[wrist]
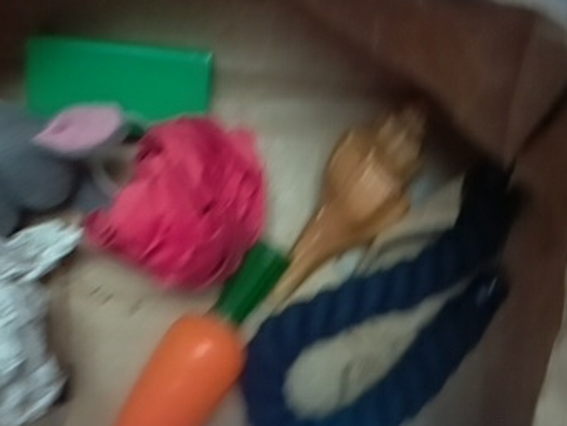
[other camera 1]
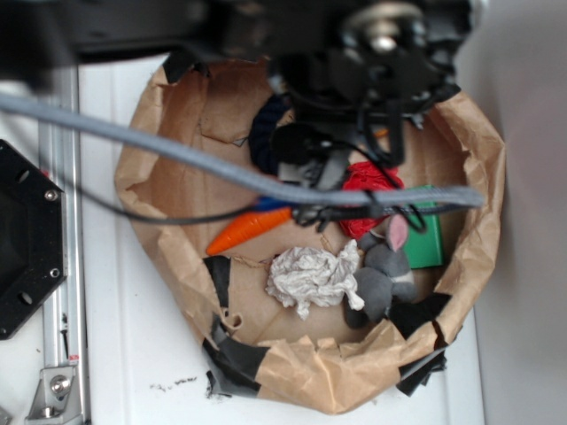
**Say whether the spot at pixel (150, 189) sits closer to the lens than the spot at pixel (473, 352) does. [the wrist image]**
yes

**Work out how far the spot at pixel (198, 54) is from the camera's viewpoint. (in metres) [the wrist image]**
0.182 m

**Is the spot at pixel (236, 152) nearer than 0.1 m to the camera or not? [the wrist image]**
no

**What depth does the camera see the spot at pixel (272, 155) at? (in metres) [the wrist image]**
0.195 m

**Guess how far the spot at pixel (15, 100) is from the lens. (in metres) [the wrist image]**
0.177 m

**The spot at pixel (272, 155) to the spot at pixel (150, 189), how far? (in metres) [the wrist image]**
0.050 m

